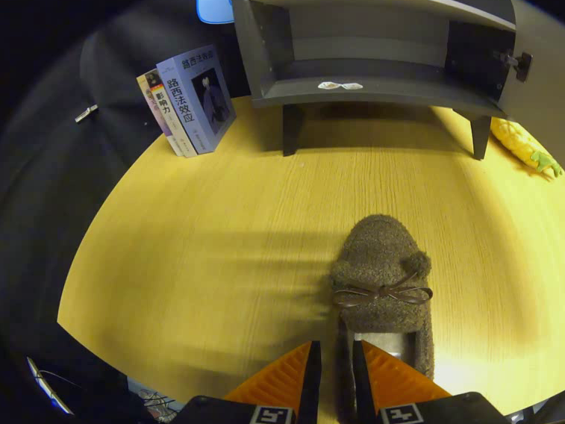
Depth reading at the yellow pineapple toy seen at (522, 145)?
Approx. 265 mm
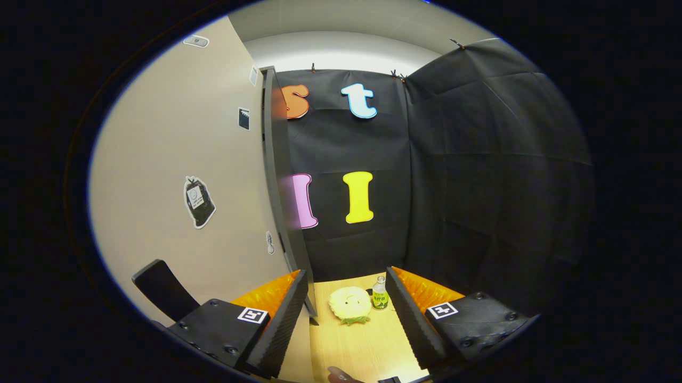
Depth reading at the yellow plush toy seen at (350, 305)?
Approx. 517 mm
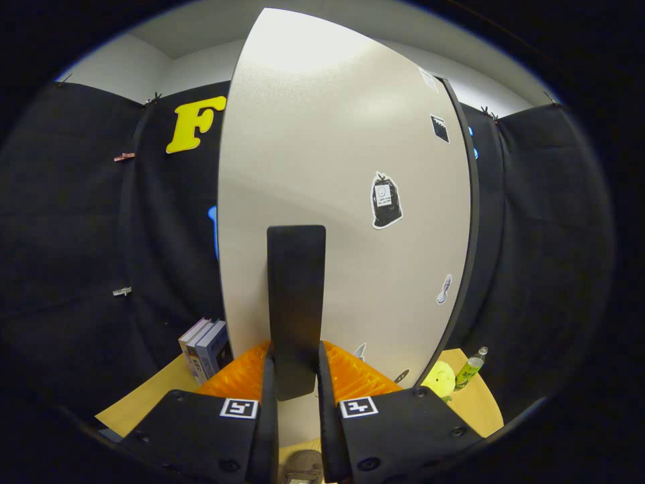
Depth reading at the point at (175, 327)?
Approx. 785 mm
